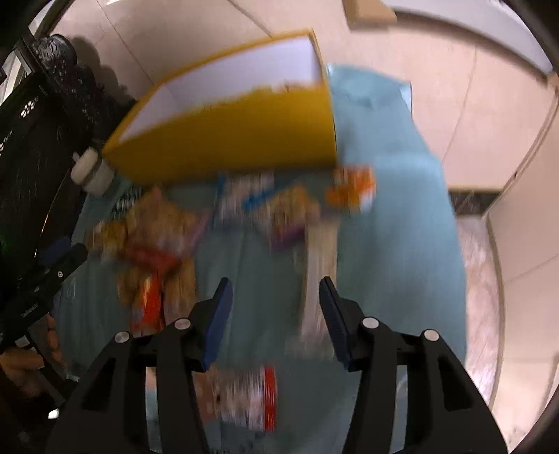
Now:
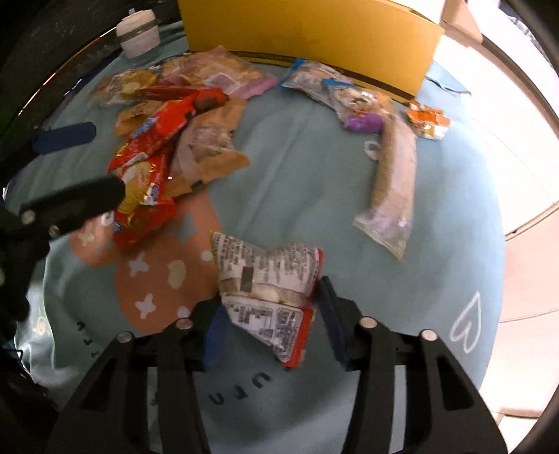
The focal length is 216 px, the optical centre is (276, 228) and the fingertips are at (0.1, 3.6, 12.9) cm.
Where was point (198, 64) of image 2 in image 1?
[148, 221]
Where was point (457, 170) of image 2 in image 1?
[391, 235]
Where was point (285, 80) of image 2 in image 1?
[215, 213]
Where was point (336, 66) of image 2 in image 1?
[252, 168]
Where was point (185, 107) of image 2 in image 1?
[155, 289]
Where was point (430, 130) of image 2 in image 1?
[353, 206]
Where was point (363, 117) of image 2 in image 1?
[283, 233]
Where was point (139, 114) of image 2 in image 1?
[129, 287]
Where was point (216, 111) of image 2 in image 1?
[176, 280]
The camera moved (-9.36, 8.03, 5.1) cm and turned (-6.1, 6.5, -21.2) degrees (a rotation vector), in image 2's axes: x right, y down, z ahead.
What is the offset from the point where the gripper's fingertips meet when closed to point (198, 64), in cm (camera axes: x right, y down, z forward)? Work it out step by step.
In image 1: (148, 221)
Lens distortion: too large to triangulate
Depth ≈ 17.2 cm
Right of the camera ≈ -8.5 cm
Down from the camera ≈ -17.9 cm
Offset = (right, down, depth) − fingertips = (-8.5, -17.9, 17.2) − (0.1, 3.6, 12.9) = (-8.6, -21.5, 4.3) cm
Between the fingers? no
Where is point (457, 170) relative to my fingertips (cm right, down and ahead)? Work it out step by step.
In image 1: (391, 235)
Lens distortion: too large to triangulate
Depth ≈ 15.4 cm
Right of the camera ≈ 18.3 cm
Down from the camera ≈ -5.9 cm
Offset = (right, down, depth) − fingertips = (18.3, -5.9, 15.4) − (0.1, 3.6, 12.9) = (18.2, -9.5, 2.5) cm
Between the fingers? no
